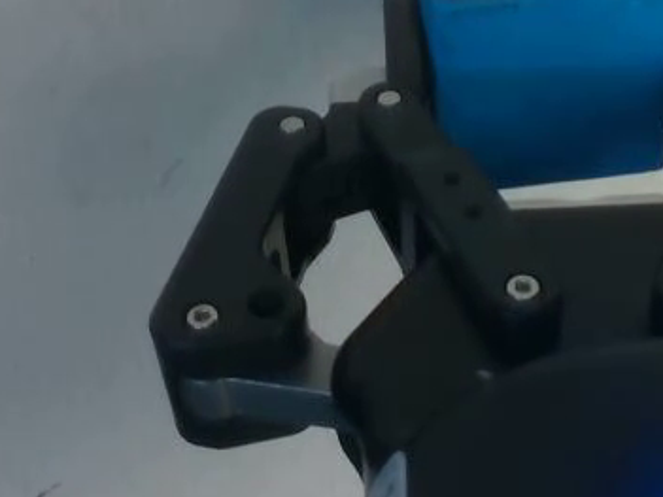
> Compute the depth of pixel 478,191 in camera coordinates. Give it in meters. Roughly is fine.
about 0.16 m
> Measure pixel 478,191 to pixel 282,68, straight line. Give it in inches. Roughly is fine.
about 8 in
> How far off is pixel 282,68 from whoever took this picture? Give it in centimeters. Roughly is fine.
about 34 cm
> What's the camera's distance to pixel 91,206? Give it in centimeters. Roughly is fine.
about 37 cm
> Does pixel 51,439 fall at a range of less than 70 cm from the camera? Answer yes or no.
yes
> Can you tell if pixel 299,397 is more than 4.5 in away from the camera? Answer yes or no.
yes
